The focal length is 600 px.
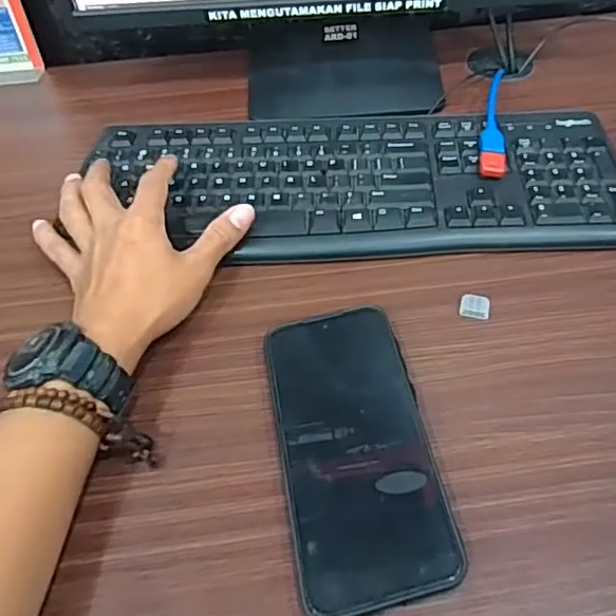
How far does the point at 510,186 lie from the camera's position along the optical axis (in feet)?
1.444

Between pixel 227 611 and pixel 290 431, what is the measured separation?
85 millimetres

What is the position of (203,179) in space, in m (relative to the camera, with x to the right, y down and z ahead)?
(-0.083, -0.106, 0.475)

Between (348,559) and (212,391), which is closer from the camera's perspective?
(348,559)

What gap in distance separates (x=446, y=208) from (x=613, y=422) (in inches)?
6.96

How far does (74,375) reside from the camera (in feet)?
1.109

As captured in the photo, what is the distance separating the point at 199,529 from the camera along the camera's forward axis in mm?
344

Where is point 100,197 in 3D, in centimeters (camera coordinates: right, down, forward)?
(-14.6, -8.3, 43.0)

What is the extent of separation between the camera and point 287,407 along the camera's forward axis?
356mm

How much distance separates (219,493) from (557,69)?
1.698 ft

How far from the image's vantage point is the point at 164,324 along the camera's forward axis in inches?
15.29

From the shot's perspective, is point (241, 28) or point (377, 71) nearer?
point (377, 71)

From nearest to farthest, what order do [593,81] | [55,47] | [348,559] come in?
1. [348,559]
2. [593,81]
3. [55,47]

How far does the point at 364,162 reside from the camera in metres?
0.471

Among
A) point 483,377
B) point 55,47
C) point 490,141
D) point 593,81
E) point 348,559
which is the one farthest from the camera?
point 55,47

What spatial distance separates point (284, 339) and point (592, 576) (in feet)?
0.660

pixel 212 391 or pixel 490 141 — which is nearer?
pixel 212 391

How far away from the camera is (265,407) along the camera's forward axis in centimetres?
38.0

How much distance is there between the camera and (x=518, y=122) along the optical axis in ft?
1.606

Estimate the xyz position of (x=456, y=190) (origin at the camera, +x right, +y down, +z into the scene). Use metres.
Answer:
(0.115, -0.092, 0.444)

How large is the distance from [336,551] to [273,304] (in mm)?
160

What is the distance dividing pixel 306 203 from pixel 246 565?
239 millimetres

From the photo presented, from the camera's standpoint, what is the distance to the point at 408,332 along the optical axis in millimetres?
398
